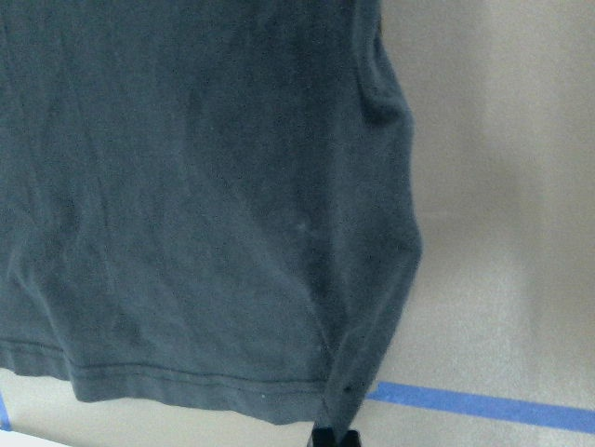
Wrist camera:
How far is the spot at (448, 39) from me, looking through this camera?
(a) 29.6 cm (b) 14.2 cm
(b) 14.2 cm
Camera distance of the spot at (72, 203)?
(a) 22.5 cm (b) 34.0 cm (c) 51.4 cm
(a) 22.5 cm
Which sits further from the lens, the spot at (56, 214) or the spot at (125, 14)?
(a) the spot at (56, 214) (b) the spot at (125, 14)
(a) the spot at (56, 214)
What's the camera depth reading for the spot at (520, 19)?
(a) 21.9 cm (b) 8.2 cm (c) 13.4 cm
(c) 13.4 cm
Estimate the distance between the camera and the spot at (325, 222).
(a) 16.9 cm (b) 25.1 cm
(a) 16.9 cm
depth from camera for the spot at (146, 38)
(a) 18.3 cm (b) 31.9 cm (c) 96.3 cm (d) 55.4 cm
(a) 18.3 cm
